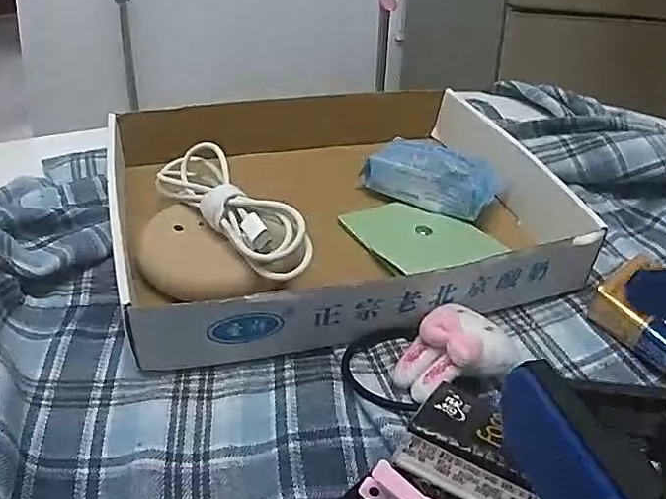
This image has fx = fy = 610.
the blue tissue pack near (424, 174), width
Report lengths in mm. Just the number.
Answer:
40
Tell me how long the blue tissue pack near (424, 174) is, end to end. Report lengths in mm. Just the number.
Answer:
78
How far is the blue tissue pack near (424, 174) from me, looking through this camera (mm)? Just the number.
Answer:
351
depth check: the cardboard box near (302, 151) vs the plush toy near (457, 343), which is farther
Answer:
cardboard box
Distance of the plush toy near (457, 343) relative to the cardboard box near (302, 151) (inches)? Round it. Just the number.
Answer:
8
